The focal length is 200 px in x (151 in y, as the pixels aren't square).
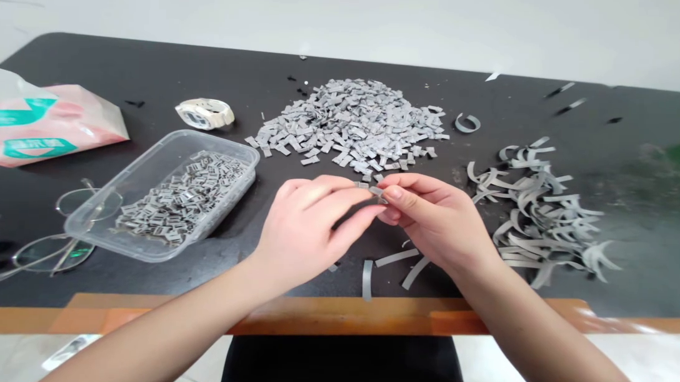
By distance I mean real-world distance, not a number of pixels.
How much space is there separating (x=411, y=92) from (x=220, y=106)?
0.340 m

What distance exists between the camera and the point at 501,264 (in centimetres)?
15.6

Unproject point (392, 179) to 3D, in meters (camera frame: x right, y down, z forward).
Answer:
(0.046, -0.014, 0.170)

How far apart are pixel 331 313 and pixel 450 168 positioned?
305 mm

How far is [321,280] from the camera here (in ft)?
0.783

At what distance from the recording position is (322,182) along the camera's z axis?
15.0cm

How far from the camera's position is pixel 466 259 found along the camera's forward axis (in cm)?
15.0

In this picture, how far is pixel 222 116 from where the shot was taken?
285mm

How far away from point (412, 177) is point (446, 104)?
31.2 cm

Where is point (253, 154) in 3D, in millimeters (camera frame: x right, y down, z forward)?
(-100, -57, 227)

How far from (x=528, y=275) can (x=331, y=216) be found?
30.3 cm

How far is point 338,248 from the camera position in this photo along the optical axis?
0.488 ft

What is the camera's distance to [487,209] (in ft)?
0.938

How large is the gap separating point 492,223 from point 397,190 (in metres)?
0.223

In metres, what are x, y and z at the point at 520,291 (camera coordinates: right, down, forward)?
(0.145, 0.107, 0.159)

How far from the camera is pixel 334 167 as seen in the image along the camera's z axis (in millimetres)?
294

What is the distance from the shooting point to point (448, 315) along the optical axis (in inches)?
9.22

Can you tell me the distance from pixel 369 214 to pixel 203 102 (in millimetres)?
351
